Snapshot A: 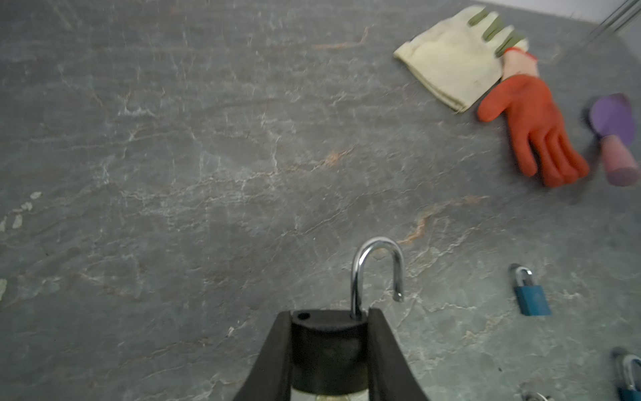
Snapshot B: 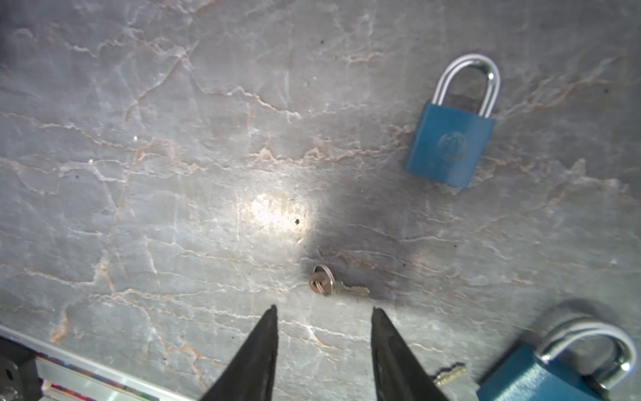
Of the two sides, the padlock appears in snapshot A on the right.
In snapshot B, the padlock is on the right.
